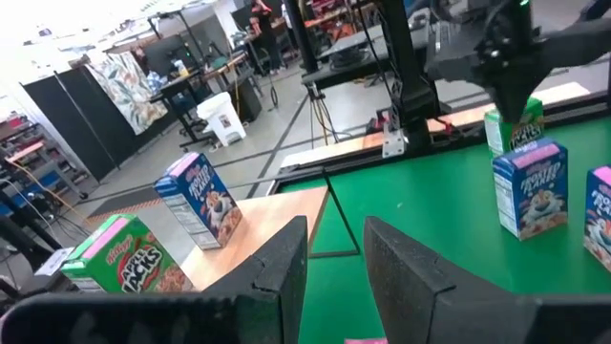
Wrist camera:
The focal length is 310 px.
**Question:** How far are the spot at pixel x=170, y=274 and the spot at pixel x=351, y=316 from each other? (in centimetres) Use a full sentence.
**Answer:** In the real scene, the spot at pixel x=170, y=274 and the spot at pixel x=351, y=316 are separated by 25.1 cm, point to point.

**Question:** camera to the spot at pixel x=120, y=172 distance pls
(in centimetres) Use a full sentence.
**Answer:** In this image, the depth of the spot at pixel x=120, y=172 is roughly 480.7 cm.

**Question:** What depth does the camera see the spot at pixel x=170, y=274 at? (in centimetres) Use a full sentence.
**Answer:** The camera sees the spot at pixel x=170, y=274 at a depth of 36.5 cm.

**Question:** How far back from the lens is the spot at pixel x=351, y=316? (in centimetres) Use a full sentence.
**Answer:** In this image, the depth of the spot at pixel x=351, y=316 is roughly 43.7 cm.

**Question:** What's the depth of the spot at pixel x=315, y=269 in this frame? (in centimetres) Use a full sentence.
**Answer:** The spot at pixel x=315, y=269 is at a depth of 54.1 cm.

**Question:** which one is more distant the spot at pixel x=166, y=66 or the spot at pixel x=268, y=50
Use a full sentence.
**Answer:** Between the spot at pixel x=268, y=50 and the spot at pixel x=166, y=66, the one that lies farther from the camera is the spot at pixel x=268, y=50.

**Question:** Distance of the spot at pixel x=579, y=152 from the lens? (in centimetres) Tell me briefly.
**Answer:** The spot at pixel x=579, y=152 sits 52.9 cm from the camera.

